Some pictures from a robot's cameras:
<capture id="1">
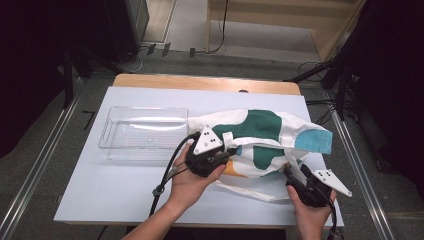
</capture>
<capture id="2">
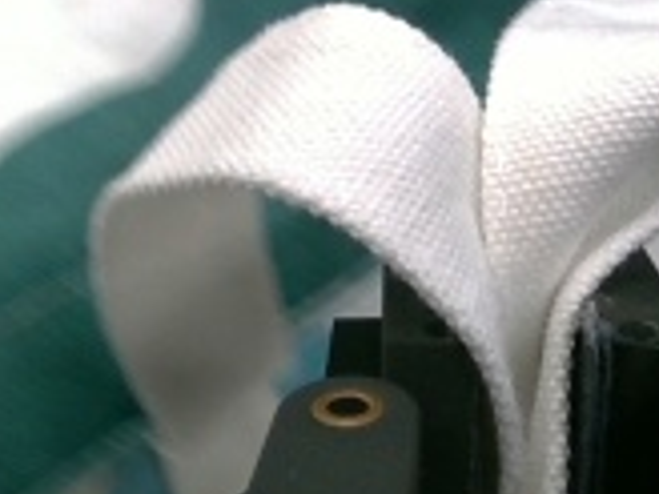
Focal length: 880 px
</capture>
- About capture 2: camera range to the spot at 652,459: 3.1 in.
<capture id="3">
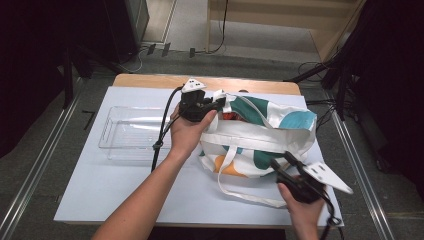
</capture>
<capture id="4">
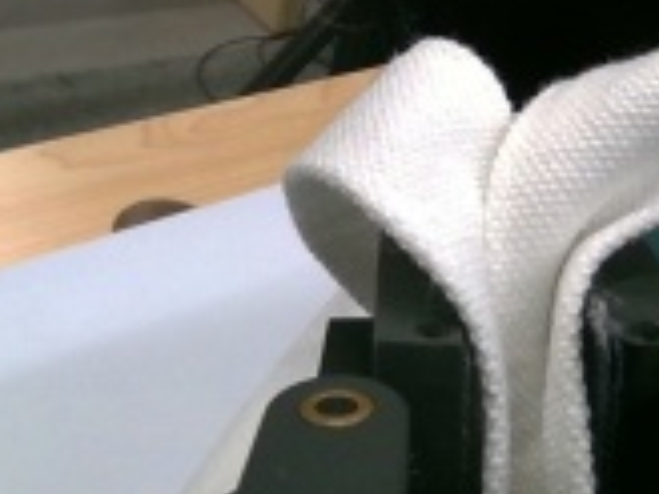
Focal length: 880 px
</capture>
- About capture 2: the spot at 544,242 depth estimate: 3.6 in.
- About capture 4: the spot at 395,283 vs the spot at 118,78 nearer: The spot at 395,283.
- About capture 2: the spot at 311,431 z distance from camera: 2.8 in.
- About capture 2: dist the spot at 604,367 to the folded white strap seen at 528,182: 0.9 in.
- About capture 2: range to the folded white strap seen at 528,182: 3.6 in.
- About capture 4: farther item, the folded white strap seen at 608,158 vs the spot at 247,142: The spot at 247,142.
